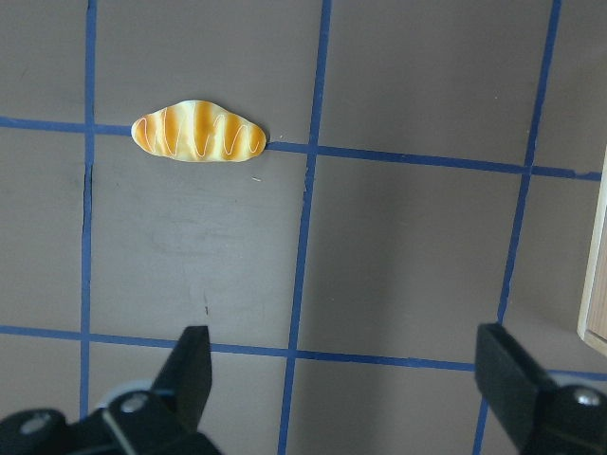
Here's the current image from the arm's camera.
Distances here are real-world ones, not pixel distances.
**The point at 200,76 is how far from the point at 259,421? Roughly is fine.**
40 cm.

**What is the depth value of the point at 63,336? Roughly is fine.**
51 cm.

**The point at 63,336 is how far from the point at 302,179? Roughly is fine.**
33 cm.

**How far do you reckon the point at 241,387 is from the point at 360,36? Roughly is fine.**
41 cm.

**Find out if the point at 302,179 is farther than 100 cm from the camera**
No.

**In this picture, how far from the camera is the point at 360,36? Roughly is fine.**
46 cm.

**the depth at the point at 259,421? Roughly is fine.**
53 cm.

